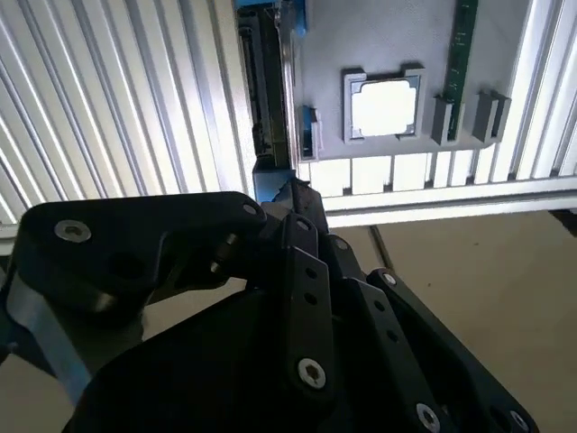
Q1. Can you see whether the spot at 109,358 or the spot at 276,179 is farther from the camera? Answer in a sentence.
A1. The spot at 276,179 is the farther one.

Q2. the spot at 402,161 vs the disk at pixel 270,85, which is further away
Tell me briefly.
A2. Looks like the spot at 402,161.

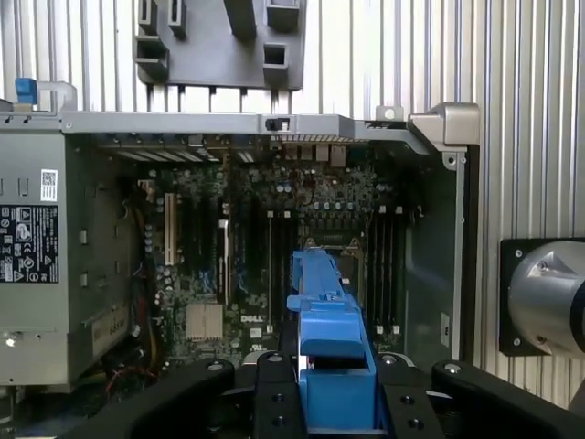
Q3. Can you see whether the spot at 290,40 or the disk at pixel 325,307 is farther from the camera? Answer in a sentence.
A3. The spot at 290,40 is the farther one.

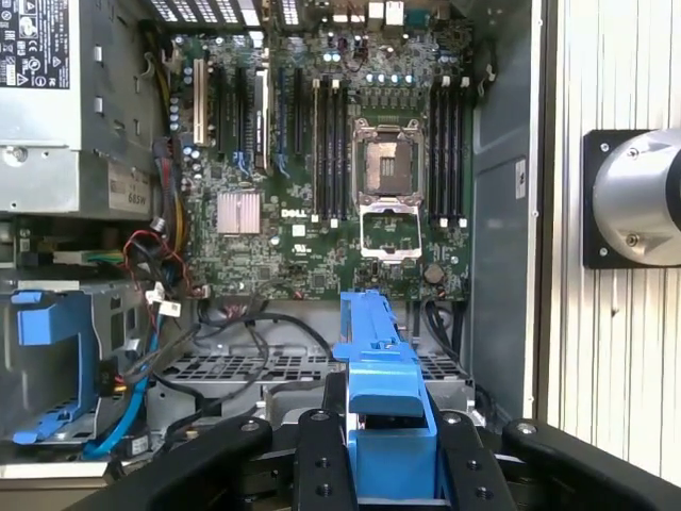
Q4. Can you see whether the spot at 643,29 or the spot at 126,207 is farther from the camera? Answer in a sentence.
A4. The spot at 643,29 is the farther one.

